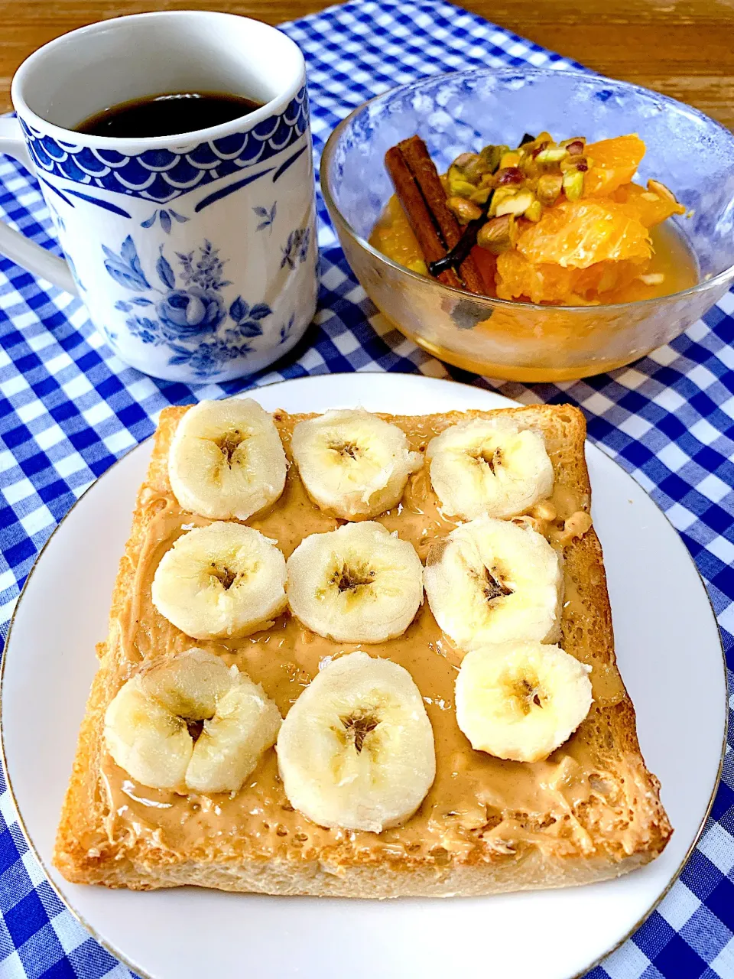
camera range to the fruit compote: 32.0 cm.
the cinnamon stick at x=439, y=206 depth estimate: 34.8 cm.
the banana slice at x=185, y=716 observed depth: 24.5 cm.
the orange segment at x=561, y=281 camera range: 31.9 cm.
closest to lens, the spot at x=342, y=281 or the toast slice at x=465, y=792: The toast slice at x=465, y=792.
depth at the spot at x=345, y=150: 37.1 cm.
